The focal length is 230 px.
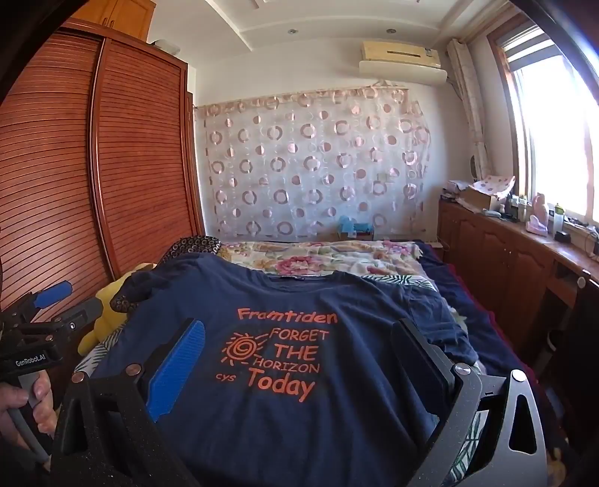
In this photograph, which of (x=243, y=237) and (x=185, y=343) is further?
(x=243, y=237)

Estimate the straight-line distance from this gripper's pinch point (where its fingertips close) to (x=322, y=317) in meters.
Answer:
0.281

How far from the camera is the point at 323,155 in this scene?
195.7 cm

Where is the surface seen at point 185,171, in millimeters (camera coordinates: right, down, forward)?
(-700, -528, 1253)

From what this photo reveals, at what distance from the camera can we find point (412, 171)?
1852 mm

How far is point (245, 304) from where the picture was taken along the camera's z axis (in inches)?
17.94

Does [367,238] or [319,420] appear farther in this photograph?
[367,238]

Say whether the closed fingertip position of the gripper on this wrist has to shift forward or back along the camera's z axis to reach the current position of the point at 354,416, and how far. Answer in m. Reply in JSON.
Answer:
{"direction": "forward", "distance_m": 0.081}

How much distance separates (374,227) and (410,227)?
36.1 centimetres

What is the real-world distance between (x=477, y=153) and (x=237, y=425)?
2344 millimetres

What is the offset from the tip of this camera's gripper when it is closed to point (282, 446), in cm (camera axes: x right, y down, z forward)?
(-1.8, 16.5, 5.5)

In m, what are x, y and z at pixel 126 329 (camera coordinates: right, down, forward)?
(-0.308, 0.131, 0.315)

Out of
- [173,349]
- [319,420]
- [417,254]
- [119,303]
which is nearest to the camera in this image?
[173,349]

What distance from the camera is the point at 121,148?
72.6 centimetres

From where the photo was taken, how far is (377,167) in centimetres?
191.6

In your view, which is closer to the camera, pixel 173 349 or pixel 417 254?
pixel 173 349

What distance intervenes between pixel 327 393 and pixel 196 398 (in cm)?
17.1

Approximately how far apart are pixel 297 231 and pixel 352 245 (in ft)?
2.915

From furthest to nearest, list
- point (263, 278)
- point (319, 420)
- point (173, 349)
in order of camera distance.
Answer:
point (263, 278) → point (319, 420) → point (173, 349)

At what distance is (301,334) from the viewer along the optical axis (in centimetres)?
36.4

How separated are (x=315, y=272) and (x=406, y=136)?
159.6 centimetres

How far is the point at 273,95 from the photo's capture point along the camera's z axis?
1.807m

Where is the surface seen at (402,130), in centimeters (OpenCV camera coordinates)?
(95.1, -115.4, 173.9)

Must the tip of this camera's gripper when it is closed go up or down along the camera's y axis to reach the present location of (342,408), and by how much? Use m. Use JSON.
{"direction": "down", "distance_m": 0.140}

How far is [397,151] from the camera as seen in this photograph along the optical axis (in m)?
1.821

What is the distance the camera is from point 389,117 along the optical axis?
5.631 ft

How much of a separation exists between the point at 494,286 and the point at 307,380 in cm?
151.5
